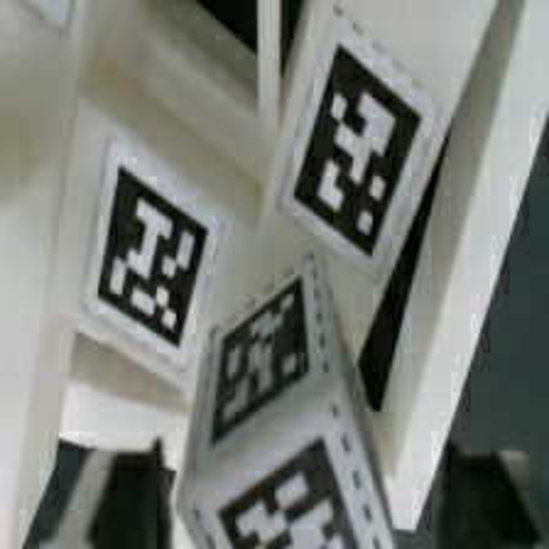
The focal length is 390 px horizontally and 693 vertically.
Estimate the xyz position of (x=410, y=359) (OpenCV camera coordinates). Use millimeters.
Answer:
(68, 26, 199)

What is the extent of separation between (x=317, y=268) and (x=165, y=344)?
4.0 centimetres

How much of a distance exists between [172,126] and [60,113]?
0.024 m

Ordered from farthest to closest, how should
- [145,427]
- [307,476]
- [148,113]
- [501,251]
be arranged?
[145,427] → [501,251] → [148,113] → [307,476]

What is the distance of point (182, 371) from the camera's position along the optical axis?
9.9 centimetres

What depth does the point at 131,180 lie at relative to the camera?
86 millimetres

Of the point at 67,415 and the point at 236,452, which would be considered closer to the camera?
the point at 236,452

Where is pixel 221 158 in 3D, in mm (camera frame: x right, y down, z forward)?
(-13, -15, 91)

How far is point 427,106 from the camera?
0.268 feet

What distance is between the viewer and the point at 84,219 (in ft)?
0.292

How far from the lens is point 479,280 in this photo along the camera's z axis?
0.171 m

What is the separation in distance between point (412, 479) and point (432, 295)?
0.188 feet

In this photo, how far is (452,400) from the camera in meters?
0.188

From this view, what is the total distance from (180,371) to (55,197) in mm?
36

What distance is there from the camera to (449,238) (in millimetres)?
176

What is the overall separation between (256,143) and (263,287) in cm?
1.9

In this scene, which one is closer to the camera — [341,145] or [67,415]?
[341,145]

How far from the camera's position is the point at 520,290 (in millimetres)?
207

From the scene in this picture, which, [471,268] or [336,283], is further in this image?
[471,268]

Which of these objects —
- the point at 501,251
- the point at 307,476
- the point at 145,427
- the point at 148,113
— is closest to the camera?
the point at 307,476

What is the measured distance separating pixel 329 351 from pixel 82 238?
60 mm

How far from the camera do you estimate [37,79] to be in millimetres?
84

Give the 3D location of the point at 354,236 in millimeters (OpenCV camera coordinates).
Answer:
(17, -4, 89)
